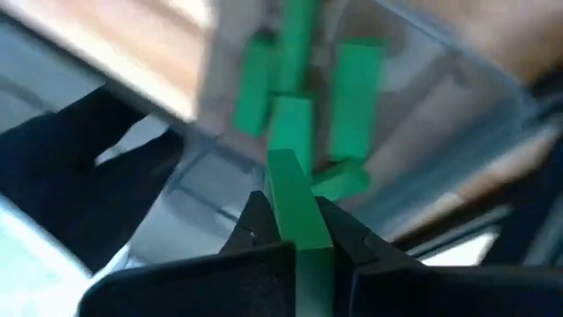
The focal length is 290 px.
[request] To pick up the small green wooden block at (251, 113), how wide is it across, in mm? Tell me briefly.
[reply] The small green wooden block at (251, 113): about 22 millimeters.
